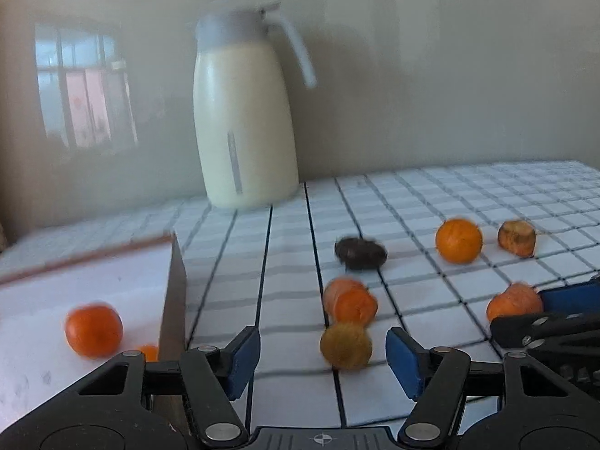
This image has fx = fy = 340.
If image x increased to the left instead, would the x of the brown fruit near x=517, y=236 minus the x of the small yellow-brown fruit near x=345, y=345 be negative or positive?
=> Negative
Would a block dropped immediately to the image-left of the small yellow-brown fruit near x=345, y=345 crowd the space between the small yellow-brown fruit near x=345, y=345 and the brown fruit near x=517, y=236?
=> No
